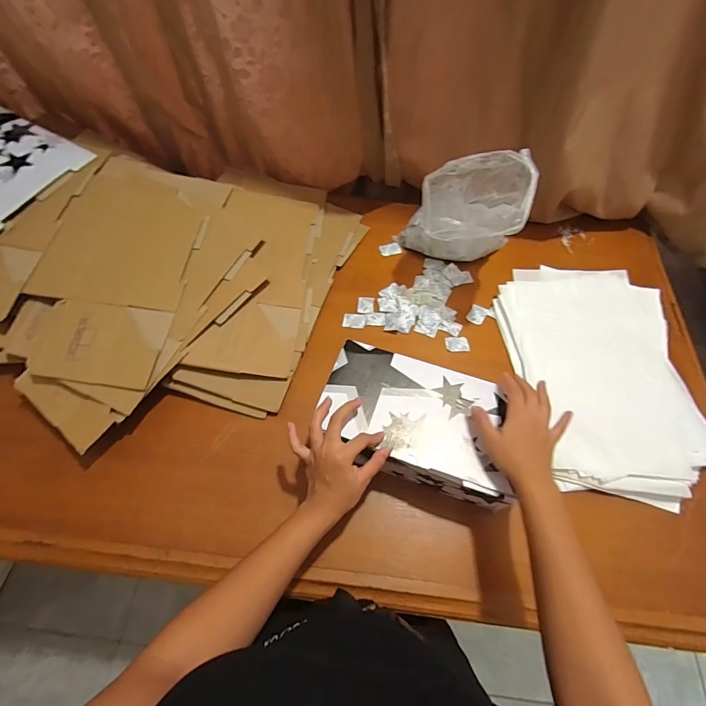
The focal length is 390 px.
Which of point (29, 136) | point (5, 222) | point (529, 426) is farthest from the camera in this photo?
point (29, 136)

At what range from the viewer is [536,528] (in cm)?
39.8

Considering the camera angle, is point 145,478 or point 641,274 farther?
point 641,274

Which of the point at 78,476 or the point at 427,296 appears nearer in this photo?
the point at 78,476

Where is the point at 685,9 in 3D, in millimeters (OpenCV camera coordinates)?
(452, -466, 527)

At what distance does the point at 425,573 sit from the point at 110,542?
44.7cm

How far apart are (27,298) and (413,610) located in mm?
771

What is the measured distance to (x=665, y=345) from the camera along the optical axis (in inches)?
26.90

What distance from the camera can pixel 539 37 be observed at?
57.1 cm

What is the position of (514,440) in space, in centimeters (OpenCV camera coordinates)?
(18.9, 10.2, 45.4)

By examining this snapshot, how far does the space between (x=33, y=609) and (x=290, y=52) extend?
1639 millimetres

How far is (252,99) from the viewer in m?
0.711

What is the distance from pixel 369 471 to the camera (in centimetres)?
47.6

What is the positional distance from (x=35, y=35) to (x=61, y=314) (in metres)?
0.516

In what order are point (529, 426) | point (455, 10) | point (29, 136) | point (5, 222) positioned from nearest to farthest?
point (529, 426), point (455, 10), point (5, 222), point (29, 136)

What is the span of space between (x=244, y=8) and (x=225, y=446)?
0.677 metres

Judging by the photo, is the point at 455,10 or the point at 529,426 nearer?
the point at 529,426

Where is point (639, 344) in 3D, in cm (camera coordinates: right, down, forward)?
(50.6, -1.5, 68.5)

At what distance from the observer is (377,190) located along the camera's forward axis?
918 mm

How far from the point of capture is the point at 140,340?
615mm

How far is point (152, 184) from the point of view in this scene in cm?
76.3

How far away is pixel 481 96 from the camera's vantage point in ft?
2.225

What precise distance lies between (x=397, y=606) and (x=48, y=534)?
510 mm
